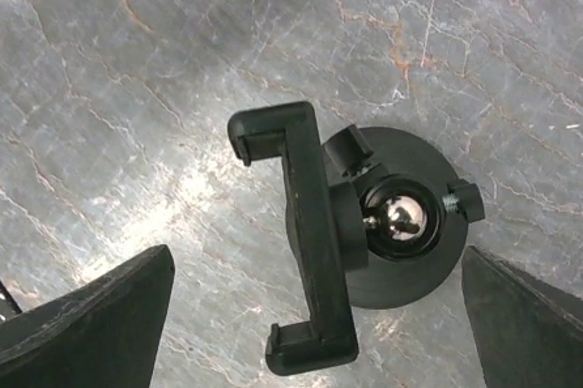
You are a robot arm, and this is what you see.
<question>how much do we shift the wrist sideways to center the fingers on the black folding phone stand at column 382, row 212
Round it. Reply in plain English.</question>
<answer>About 2cm to the right.</answer>
